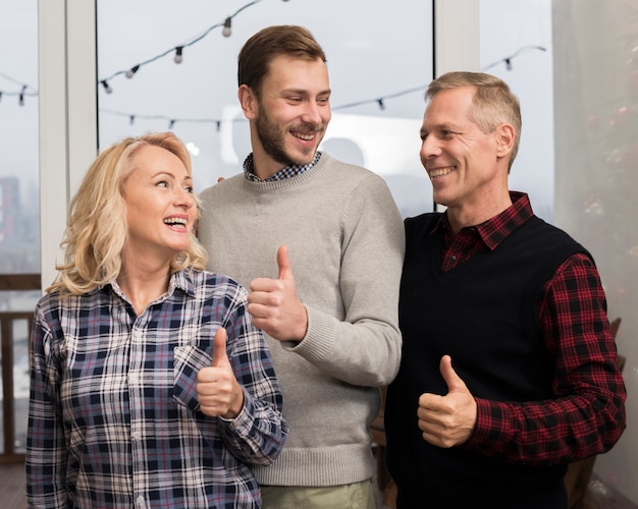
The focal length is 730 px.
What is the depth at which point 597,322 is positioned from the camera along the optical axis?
5.07 feet

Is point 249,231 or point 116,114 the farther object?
point 116,114

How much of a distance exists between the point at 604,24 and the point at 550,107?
33 cm

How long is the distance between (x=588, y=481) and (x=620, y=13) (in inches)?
62.8

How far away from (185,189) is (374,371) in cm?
61

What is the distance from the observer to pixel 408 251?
1.85m

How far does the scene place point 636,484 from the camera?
2.45 meters

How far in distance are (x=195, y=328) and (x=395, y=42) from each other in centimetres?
136

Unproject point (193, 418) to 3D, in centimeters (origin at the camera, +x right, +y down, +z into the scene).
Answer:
(-26, 35, 154)

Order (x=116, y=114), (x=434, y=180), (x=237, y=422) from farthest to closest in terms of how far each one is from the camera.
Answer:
1. (x=116, y=114)
2. (x=434, y=180)
3. (x=237, y=422)

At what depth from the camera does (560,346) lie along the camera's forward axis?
5.04ft

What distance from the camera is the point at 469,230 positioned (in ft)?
5.64

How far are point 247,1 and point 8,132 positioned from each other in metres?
0.93

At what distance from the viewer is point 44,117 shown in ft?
7.93

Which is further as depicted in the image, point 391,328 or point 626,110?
point 626,110

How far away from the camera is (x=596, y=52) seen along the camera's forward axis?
251 centimetres

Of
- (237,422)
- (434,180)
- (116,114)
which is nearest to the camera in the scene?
(237,422)

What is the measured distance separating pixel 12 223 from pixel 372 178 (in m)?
1.36

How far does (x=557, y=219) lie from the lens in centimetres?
254

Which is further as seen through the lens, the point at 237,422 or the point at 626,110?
the point at 626,110

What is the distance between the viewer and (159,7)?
8.02 ft

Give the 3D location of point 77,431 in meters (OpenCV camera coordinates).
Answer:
(-0.52, 0.38, 1.57)

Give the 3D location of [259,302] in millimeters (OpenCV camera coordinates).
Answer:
(-117, 95, 1438)
